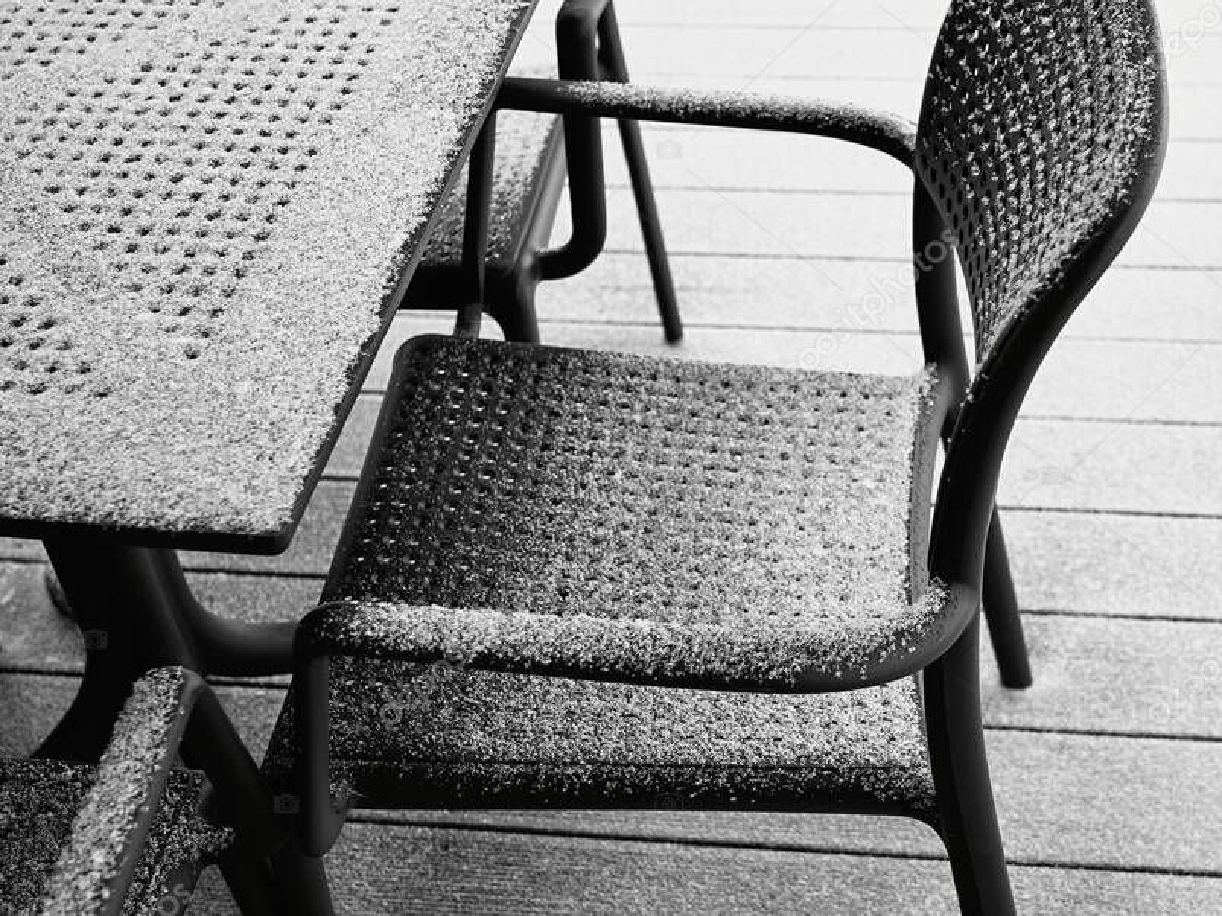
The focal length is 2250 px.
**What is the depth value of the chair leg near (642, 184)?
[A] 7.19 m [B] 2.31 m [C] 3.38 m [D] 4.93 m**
[B] 2.31 m

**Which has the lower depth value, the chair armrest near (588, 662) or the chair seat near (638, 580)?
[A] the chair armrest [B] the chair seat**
[A] the chair armrest

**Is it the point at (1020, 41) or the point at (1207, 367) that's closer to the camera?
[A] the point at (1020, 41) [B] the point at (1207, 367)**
[A] the point at (1020, 41)

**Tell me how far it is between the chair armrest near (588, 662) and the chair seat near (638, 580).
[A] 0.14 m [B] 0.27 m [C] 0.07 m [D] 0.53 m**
[B] 0.27 m

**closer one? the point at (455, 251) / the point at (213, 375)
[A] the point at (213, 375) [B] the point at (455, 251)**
[A] the point at (213, 375)

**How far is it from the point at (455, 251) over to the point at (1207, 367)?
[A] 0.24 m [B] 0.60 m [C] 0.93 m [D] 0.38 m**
[C] 0.93 m

